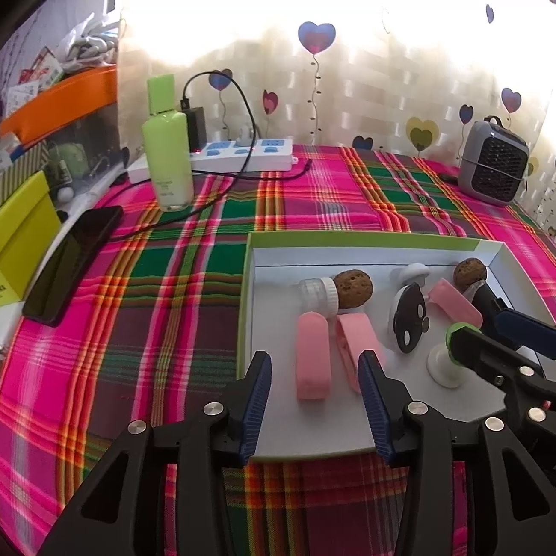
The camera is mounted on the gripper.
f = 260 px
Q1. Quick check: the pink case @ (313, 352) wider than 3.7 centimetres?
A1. no

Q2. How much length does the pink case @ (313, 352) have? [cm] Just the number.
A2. 4.8

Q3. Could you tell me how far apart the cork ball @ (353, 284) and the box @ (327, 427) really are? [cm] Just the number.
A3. 9.0

